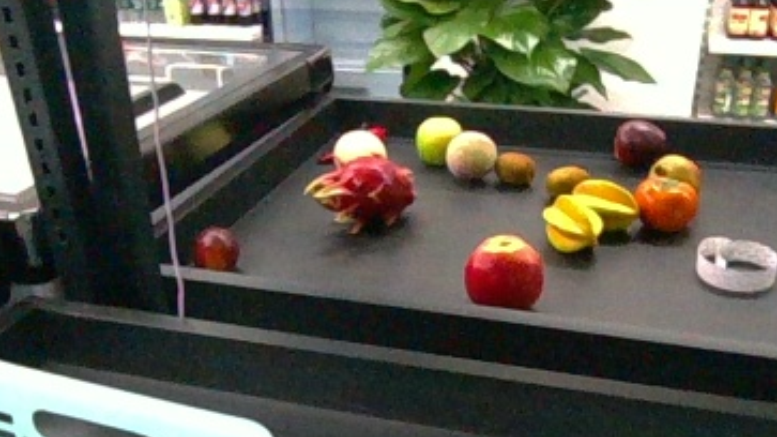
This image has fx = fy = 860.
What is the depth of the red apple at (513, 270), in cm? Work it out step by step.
Real size ≈ 8.9 cm
Edges: (465, 270), (542, 270)
Size in the image = 542 - 465 = 77 px
Distance = focal length · real size / size in the image = 860 · 8.9 / 77 = 99.4 cm
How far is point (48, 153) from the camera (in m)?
0.836
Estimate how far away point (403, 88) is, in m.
2.350
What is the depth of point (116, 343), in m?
0.873
